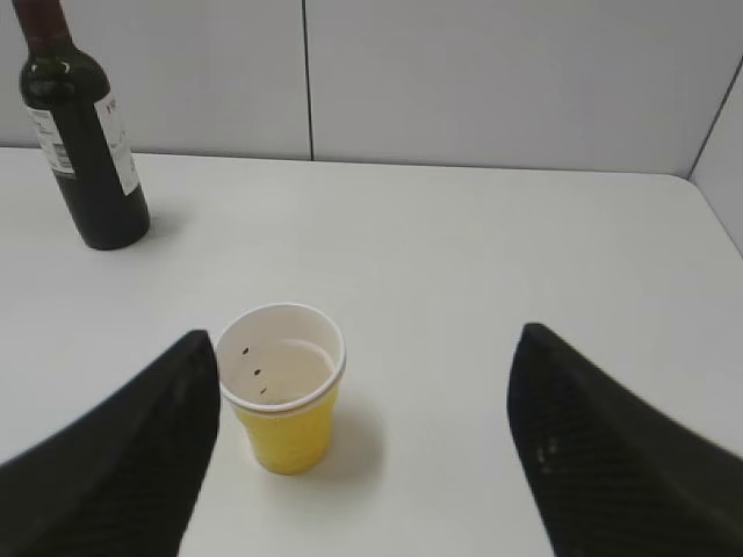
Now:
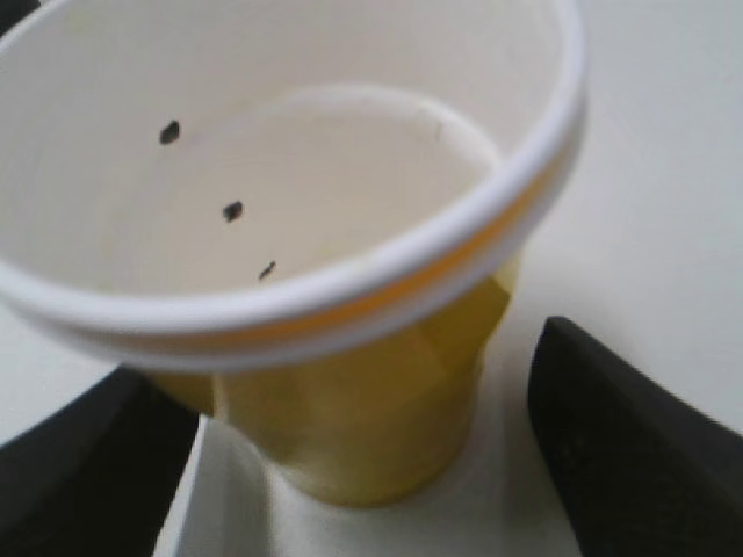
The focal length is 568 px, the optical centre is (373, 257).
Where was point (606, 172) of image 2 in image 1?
[396, 363]
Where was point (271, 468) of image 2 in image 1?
[257, 457]
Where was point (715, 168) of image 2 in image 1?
[433, 368]
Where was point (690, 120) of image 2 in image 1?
[432, 346]
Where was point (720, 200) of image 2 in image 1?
[430, 380]
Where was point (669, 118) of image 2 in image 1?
[425, 345]
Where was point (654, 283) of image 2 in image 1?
[398, 408]
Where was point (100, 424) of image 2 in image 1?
on the gripper
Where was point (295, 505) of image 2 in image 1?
[264, 469]
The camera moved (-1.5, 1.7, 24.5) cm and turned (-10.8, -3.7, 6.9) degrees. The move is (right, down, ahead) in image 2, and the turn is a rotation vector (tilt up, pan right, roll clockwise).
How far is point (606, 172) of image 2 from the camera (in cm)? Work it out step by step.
In image 1: (396, 363)
Lens distortion: small
Corrected for the turn = (396, 363) rotated by (10.8, 3.7, -6.9) degrees = (438, 250)
Parallax in x = 438 - 606 = -168 px
Pixels from centre = 438 - 373 = 65 px
Depth = (focal length * move right - pixels from centre * move ahead) / parallax = (568 * (-1.5) - 65 * 24.5) / (-168) = (-852 - 1592.5) / (-168) = -2444.5 / (-168) = 14.6 cm
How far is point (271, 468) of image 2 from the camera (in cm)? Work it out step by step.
In image 1: (257, 457)
Lens distortion: small
Corrected for the turn = (257, 457) rotated by (10.8, 3.7, -6.9) degrees = (316, 351)
Parallax in y = 351 - 468 = -117 px
Pixels from centre = 351 - 257 = 94 px
Depth = (focal length * move down - pixels from centre * move ahead) / parallax = (568 * 1.7 - 94 * 24.5) / (-117) = (965.6 - 2303) / (-117) = -1337.4 / (-117) = 11.4 cm
